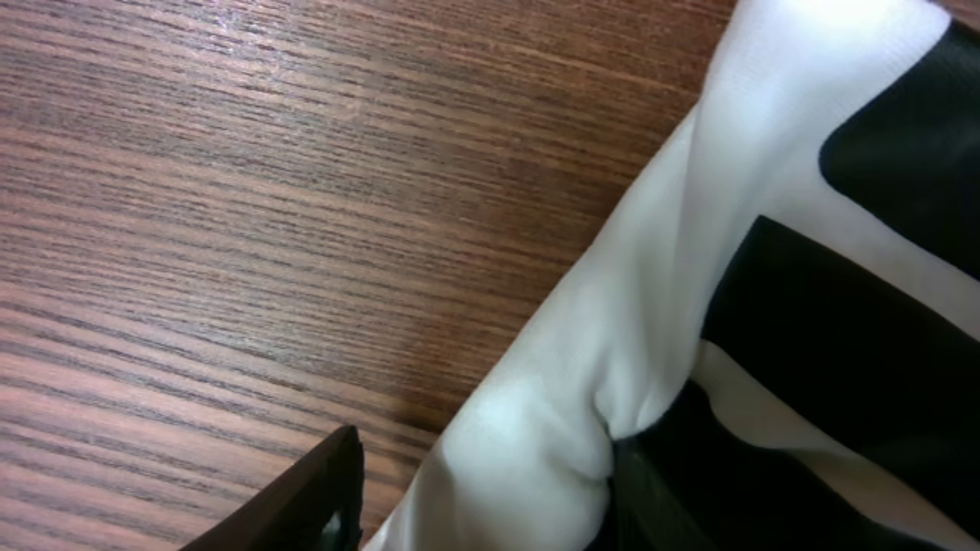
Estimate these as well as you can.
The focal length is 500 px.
Relative to the end effector, the white fabric at <584, 383> falls on the right.
